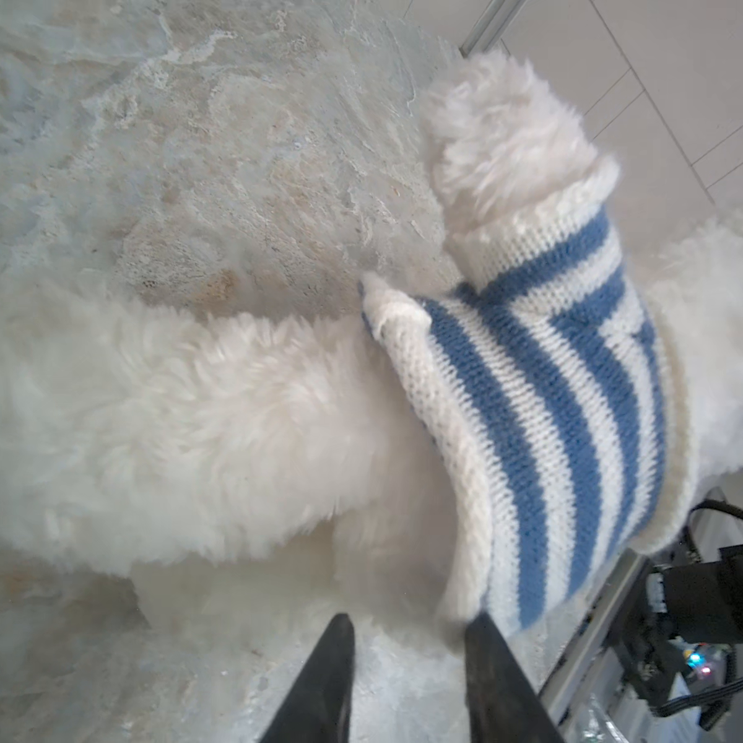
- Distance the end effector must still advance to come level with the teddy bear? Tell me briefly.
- The teddy bear is 1.7 cm ahead.
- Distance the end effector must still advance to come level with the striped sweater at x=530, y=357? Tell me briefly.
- The striped sweater is 3.2 cm ahead.
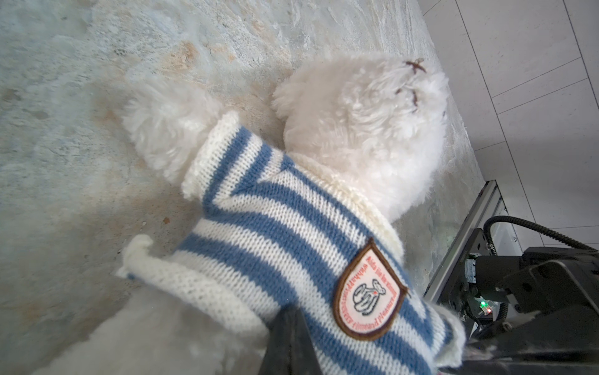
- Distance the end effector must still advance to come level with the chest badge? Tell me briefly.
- The chest badge is 0.6 cm ahead.
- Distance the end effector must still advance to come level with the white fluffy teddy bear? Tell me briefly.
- The white fluffy teddy bear is 1.3 cm ahead.
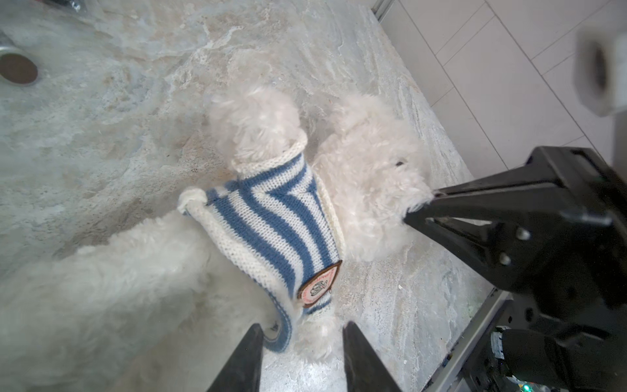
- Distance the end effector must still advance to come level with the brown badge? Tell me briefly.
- The brown badge is 5.0 cm ahead.
